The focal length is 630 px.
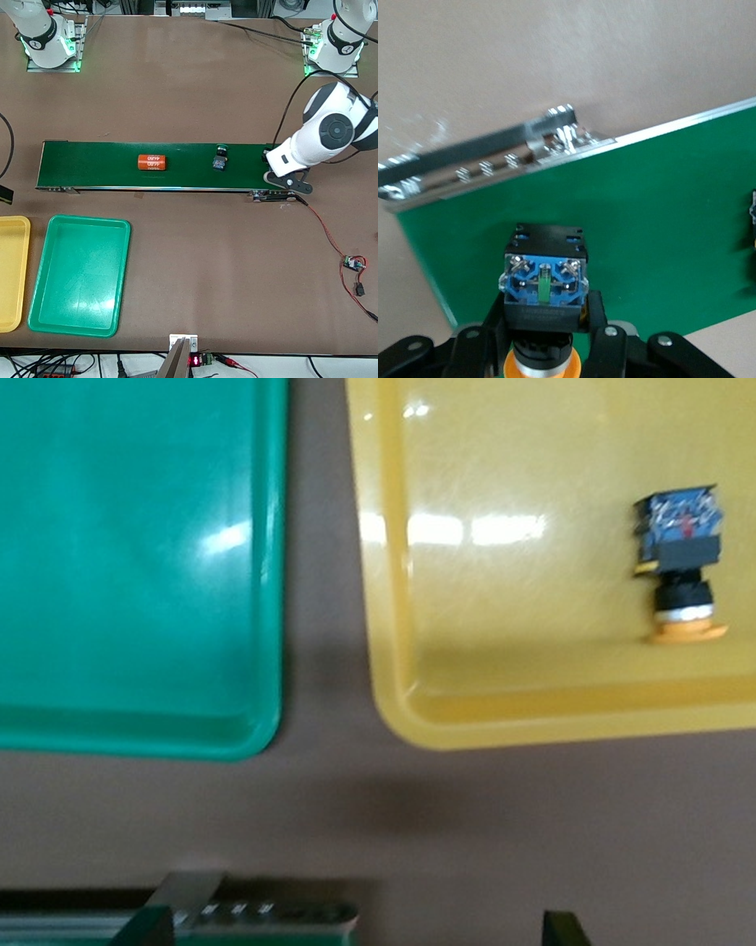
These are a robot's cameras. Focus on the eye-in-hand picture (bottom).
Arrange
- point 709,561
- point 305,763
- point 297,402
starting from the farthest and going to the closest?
1. point 305,763
2. point 297,402
3. point 709,561

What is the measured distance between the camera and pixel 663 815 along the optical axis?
0.361 meters

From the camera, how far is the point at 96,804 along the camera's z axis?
0.375m

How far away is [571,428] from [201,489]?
0.203m

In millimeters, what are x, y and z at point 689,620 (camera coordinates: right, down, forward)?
(163, -22, 322)

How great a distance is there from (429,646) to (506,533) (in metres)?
0.075

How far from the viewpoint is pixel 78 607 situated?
362 millimetres

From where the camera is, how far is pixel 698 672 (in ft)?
1.155

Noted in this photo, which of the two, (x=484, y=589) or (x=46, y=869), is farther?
(x=46, y=869)

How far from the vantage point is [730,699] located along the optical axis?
1.100 ft

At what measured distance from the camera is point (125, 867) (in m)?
0.379

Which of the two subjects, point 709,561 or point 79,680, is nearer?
point 709,561

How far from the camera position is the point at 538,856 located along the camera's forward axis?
0.367 meters

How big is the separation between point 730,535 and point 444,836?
236 millimetres

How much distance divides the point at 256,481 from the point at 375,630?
103 millimetres

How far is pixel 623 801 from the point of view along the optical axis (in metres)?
0.361

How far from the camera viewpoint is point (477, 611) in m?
0.352

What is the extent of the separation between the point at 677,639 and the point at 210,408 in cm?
27.9

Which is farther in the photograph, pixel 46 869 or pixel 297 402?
pixel 46 869

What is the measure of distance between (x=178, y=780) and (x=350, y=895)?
124 millimetres

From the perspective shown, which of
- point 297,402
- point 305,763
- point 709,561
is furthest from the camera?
point 305,763

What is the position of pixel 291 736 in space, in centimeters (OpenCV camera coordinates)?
(-5.1, 4.3, 36.5)

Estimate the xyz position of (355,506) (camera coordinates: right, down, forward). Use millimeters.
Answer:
(-12, -85, 349)
